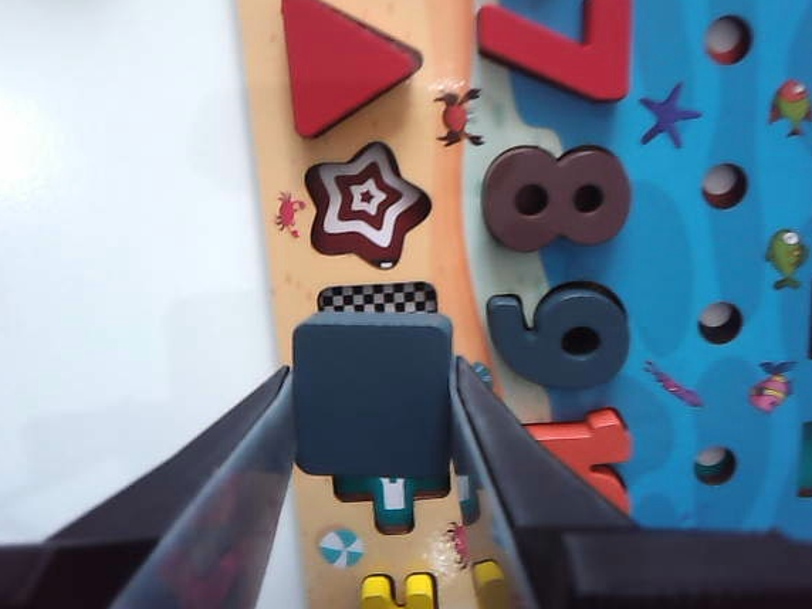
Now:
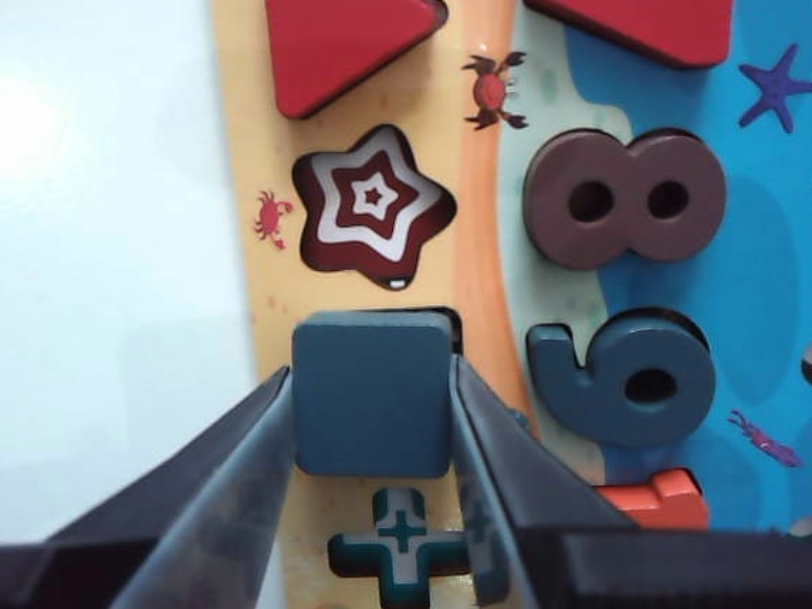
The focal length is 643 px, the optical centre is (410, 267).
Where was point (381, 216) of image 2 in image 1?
[373, 212]
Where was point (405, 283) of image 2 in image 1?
[392, 264]
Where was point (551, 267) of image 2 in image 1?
[504, 250]
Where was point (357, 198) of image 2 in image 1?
[354, 198]
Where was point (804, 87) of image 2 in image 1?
[689, 114]
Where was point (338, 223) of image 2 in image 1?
[340, 218]
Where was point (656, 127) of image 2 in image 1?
[579, 144]
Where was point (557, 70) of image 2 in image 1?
[504, 102]
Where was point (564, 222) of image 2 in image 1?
[512, 215]
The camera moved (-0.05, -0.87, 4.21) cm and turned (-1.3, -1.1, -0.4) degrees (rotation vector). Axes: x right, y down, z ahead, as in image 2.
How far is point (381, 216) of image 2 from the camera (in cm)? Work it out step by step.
Same point in image 1: (373, 212)
Lens distortion: small
With the camera's turn undone = (373, 212) rotated by (1.3, 1.1, 0.4) degrees = (386, 197)
Disparity in y = 197 - 216 = -19 px
Pixels from centre = 197 - 267 = -70 px
Depth = (focal length * move down - pixels from centre * move ahead) / disparity = (643 * (-0.87) - (-70) * 4.21) / (-19) = (-559.41 - (-294.7)) / (-19) = -264.71 / (-19) = 13.9 cm
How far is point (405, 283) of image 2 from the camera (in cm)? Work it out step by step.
Same point in image 1: (392, 264)
Lens distortion: small
With the camera's turn undone = (392, 264) rotated by (1.3, 1.1, 0.4) degrees = (404, 249)
Disparity in y = 249 - 283 = -34 px
Pixels from centre = 249 - 267 = -18 px
Depth = (focal length * move down - pixels from centre * move ahead) / disparity = (643 * (-0.87) - (-18) * 4.21) / (-34) = (-559.41 - (-75.78)) / (-34) = -483.63 / (-34) = 14.2 cm
